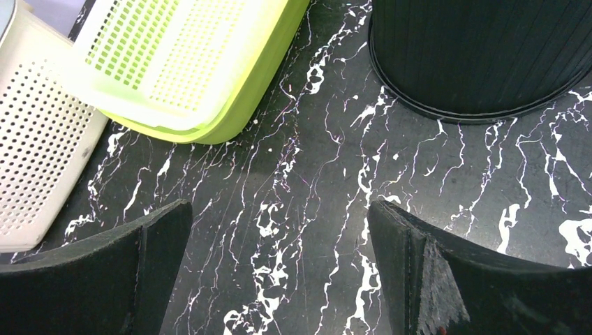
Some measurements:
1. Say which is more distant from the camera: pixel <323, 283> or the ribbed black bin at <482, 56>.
Pixel <323, 283>
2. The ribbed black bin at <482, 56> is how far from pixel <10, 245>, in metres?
0.647 metres
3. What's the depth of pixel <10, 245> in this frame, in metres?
0.451 metres
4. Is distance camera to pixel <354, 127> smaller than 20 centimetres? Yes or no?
No
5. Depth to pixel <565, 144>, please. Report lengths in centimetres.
28.8 centimetres
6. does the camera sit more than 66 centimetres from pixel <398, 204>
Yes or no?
No
